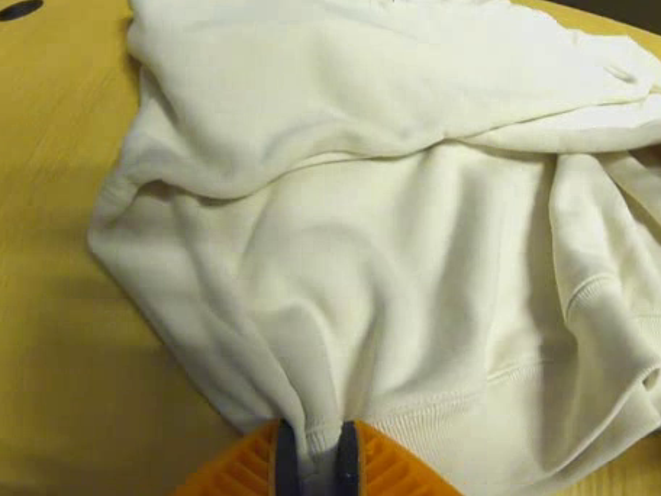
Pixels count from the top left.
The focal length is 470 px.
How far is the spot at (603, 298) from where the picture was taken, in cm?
16.7 cm.

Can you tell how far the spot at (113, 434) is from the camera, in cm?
15.0 cm.

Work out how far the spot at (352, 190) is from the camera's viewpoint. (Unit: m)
0.214 m.

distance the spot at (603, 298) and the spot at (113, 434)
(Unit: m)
0.202 m.

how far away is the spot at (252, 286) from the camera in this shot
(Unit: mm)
183 mm.

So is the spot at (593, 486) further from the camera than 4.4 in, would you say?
Yes.

